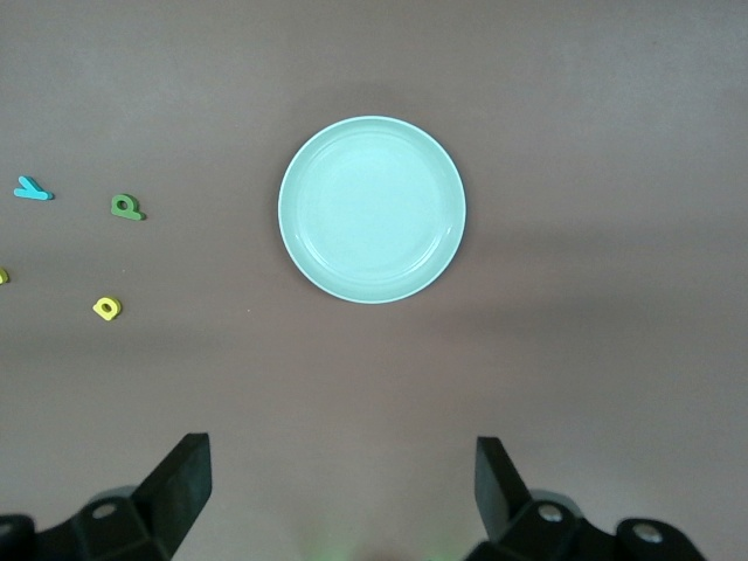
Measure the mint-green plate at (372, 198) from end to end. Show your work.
Physical size ≈ 19.8 cm
Opposite edges: (371, 116), (371, 303)
Size in pixels = 303 − 116 = 187 px
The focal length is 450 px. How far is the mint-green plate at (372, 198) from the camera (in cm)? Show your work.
Depth = focal length × physical size / size in pixels = 450 × 19.8 / 187 = 47.6 cm
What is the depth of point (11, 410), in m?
0.562
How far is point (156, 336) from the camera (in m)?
0.539
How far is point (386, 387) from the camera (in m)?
0.564
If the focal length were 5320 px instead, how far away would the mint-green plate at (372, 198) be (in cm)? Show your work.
Depth = focal length × physical size / size in pixels = 5320 × 19.8 / 187 = 563.3 cm
